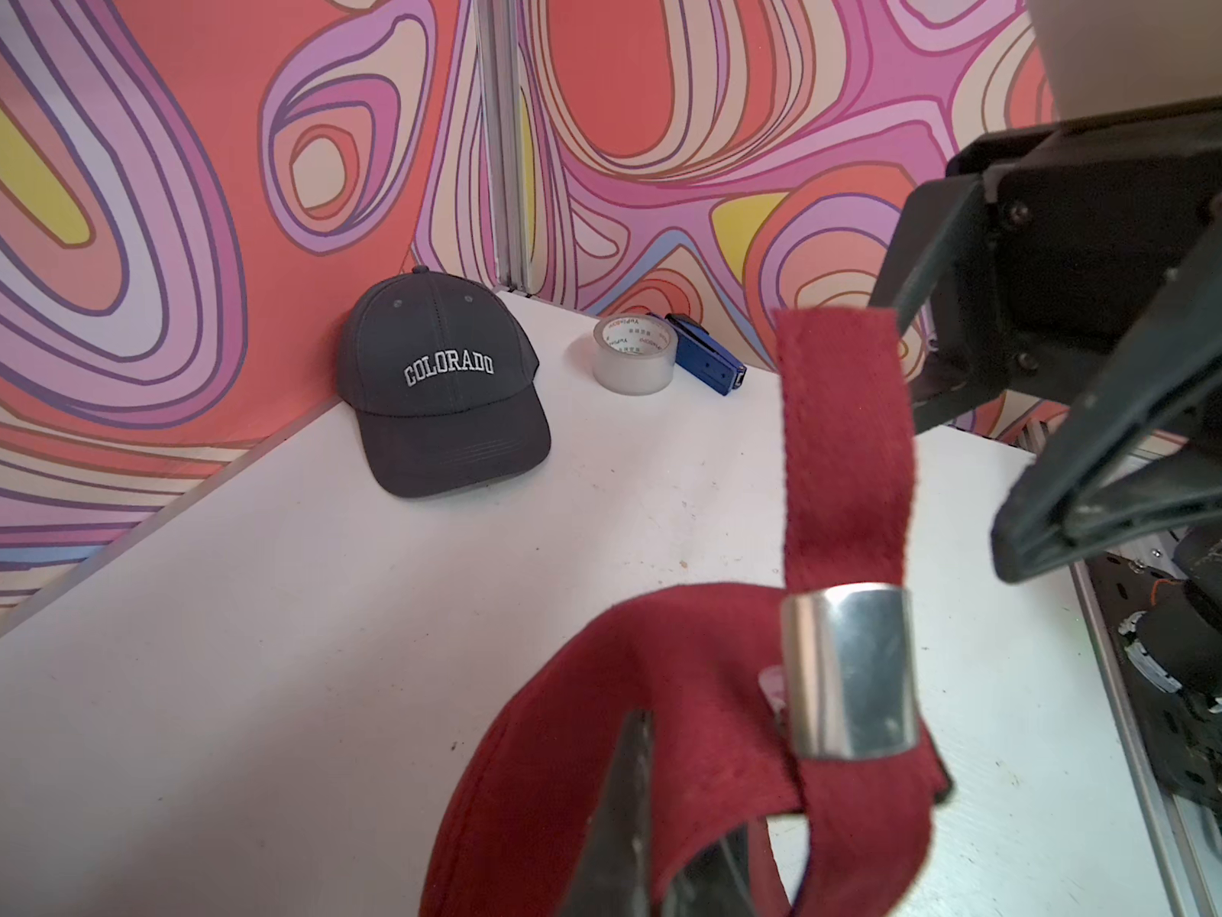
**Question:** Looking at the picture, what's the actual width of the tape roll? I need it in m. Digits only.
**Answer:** 0.090

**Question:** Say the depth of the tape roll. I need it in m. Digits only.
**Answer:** 0.614

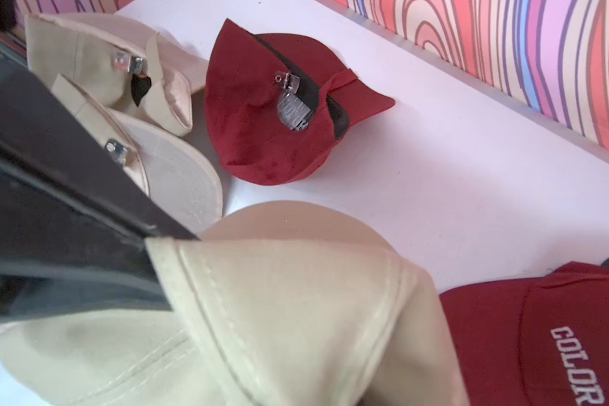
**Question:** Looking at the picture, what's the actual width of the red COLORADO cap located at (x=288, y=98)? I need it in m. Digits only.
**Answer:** 0.178

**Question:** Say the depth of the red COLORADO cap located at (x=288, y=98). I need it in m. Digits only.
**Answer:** 0.414

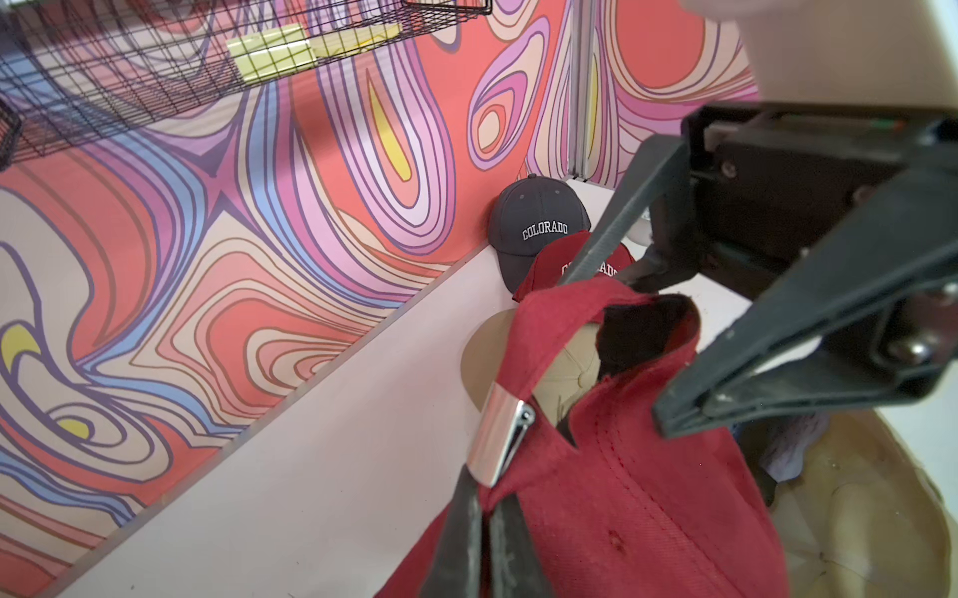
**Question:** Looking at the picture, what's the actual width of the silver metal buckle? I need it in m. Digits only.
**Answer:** 0.011

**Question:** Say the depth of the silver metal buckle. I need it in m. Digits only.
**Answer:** 0.084

